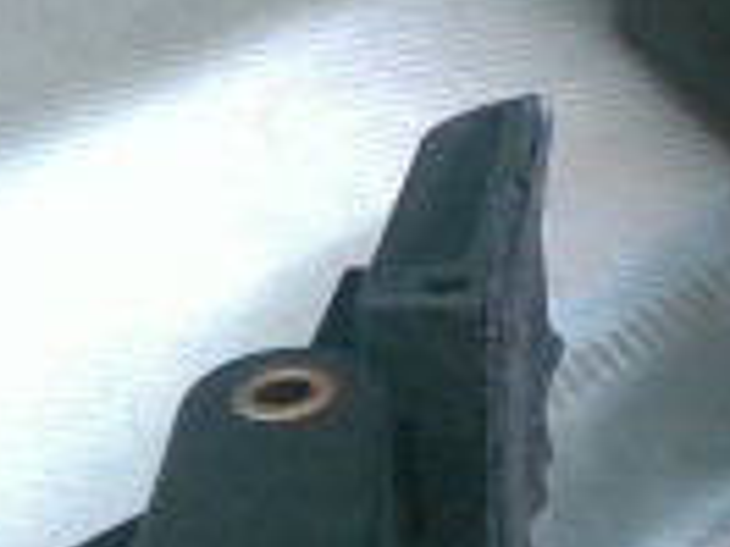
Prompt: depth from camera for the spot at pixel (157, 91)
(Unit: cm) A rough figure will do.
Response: About 15cm

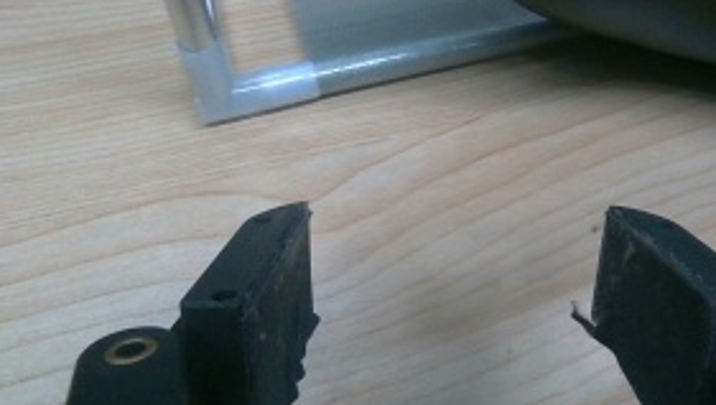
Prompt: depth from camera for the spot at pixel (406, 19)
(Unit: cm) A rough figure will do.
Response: About 19cm

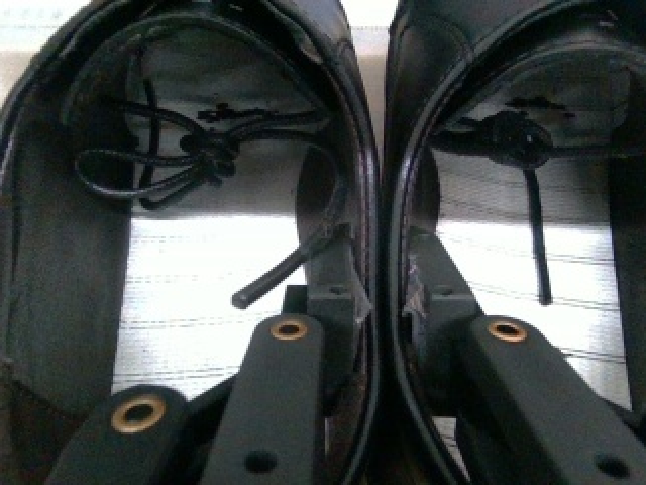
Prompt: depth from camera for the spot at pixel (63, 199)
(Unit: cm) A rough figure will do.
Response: About 14cm

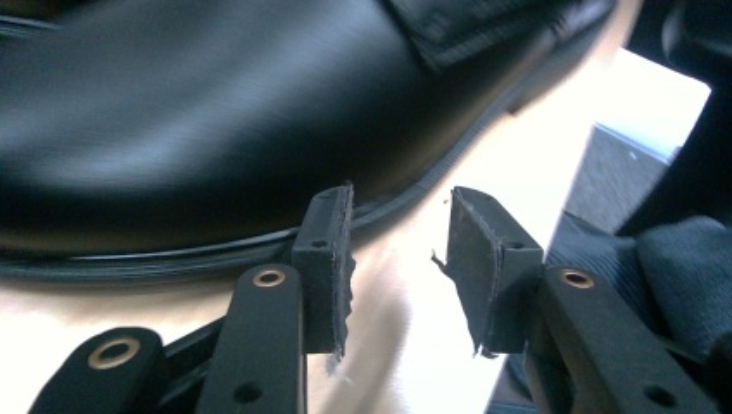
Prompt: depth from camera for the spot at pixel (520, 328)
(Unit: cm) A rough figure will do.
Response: About 8cm

